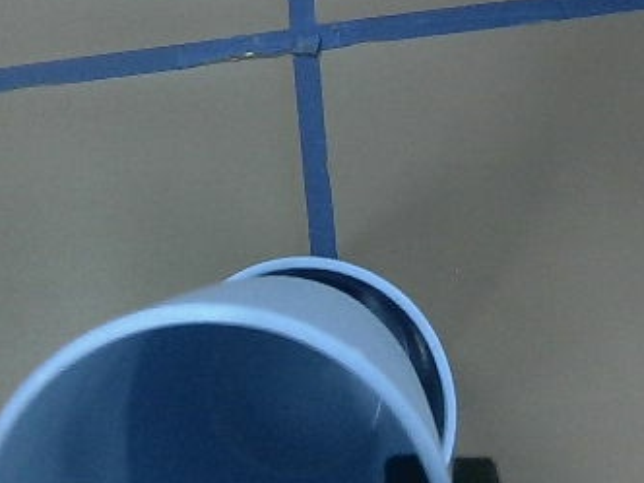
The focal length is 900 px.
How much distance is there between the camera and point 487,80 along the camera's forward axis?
334 millimetres

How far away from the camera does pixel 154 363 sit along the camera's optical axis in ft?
0.704

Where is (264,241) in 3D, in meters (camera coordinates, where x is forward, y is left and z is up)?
(0.347, 0.022, 0.000)

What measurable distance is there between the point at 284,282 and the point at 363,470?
64 mm

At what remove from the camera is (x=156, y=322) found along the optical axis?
155 millimetres

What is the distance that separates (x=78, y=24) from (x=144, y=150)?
0.057 meters

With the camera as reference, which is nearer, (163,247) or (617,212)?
(617,212)

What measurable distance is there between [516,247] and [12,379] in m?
0.202

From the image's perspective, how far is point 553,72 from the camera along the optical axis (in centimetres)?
33.0

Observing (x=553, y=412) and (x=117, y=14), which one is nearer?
(x=553, y=412)

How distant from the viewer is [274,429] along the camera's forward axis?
252 millimetres

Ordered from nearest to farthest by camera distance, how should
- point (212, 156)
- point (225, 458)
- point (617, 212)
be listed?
1. point (225, 458)
2. point (617, 212)
3. point (212, 156)

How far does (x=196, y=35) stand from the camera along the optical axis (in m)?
0.350

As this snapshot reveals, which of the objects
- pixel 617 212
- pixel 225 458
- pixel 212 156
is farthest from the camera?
pixel 212 156

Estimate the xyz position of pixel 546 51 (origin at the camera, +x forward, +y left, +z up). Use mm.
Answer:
(331, -84, 71)

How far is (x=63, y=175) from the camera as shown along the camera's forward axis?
1.178 feet

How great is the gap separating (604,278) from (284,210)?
12.2 centimetres

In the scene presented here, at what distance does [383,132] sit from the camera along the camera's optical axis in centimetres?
34.0

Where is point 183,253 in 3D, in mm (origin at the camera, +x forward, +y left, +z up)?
(352, 53, -4)

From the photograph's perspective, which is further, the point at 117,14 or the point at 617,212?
the point at 117,14

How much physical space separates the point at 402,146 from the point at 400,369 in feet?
0.557

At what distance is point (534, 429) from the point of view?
13.09 inches

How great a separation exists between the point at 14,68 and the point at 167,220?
0.087 m
